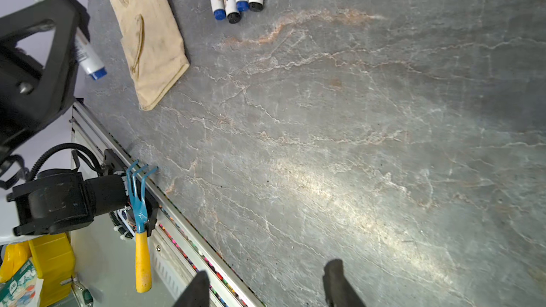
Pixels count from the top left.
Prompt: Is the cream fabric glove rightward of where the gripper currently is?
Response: no

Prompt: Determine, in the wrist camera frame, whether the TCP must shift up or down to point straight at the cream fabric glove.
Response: It has to go up to point at the cream fabric glove.

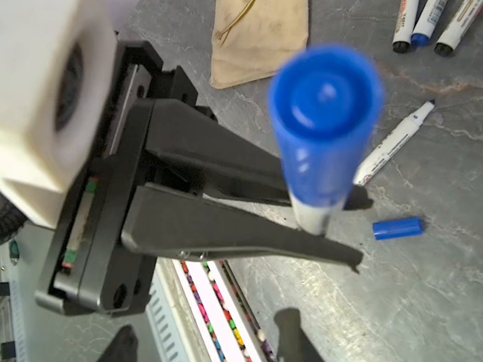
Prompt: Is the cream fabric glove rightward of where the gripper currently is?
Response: yes

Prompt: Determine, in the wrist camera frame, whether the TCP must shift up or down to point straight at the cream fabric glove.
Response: It has to go up to point at the cream fabric glove.

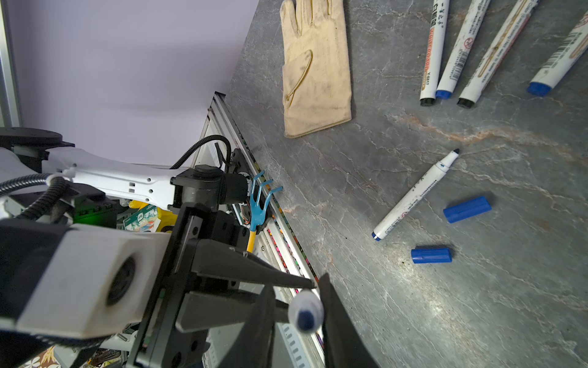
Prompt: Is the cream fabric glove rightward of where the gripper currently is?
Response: yes

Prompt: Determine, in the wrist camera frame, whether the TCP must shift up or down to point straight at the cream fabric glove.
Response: It has to go up to point at the cream fabric glove.

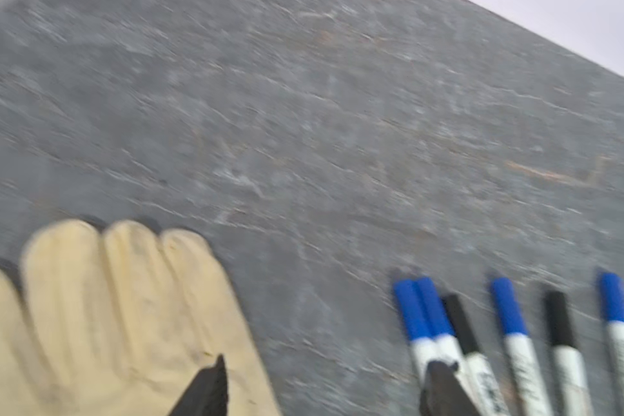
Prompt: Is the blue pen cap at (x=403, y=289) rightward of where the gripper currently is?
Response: yes

